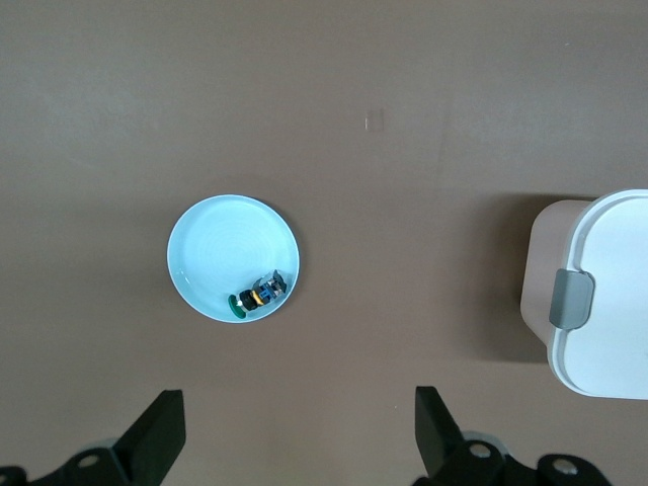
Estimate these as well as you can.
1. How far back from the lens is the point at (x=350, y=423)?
618mm.
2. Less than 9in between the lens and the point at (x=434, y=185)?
No.
